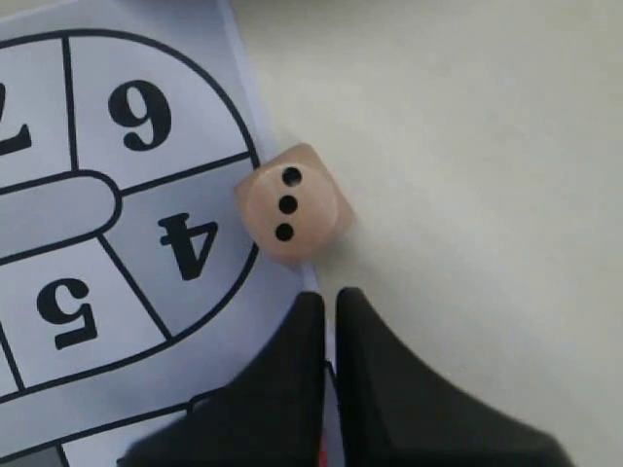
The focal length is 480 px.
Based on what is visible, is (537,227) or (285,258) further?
(537,227)

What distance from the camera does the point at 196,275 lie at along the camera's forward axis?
0.17 metres

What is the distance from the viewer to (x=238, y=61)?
163 mm

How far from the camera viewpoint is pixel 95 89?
162 millimetres

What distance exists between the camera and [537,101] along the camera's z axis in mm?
166

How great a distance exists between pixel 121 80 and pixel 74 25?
0.02 m

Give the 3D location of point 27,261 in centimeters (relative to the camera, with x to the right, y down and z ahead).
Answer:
(-9.7, 1.6, 16.6)

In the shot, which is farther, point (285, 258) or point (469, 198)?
point (469, 198)

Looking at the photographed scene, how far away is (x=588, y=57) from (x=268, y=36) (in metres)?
0.11

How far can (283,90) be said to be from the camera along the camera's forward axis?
0.16 m

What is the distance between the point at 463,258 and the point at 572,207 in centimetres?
4.2

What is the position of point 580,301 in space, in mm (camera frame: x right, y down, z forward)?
(95, 30, 170)

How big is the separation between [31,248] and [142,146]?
0.05 m

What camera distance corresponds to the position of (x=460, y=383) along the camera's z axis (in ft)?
0.56

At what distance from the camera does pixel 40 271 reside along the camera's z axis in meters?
0.17

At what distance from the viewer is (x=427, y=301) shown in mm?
169

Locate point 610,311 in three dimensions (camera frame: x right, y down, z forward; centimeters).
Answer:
(10.6, 3.4, 17.1)

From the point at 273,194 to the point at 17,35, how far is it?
105 mm

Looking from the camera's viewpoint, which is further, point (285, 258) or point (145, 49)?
point (145, 49)

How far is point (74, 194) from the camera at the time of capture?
0.539 ft

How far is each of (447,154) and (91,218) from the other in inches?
4.89
